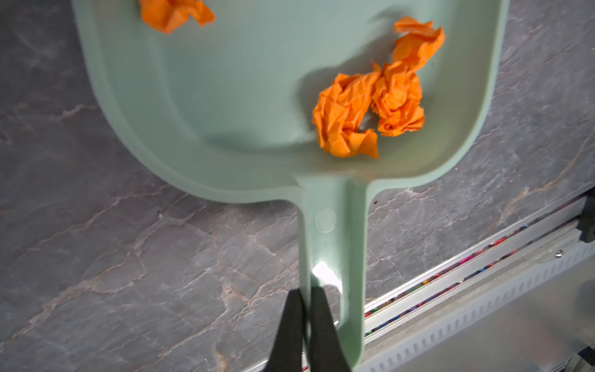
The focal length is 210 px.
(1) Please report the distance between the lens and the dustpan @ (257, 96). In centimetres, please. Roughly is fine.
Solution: That's 10 centimetres.
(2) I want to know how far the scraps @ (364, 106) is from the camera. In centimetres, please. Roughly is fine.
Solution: About 9 centimetres.
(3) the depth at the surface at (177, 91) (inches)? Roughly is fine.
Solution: Depth: 3 inches.
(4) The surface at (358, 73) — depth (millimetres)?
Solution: The camera is 101 millimetres from the surface at (358, 73).
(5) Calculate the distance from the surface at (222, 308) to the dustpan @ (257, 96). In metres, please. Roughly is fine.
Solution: About 0.13 metres, straight-line.
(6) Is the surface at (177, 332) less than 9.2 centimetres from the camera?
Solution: No.
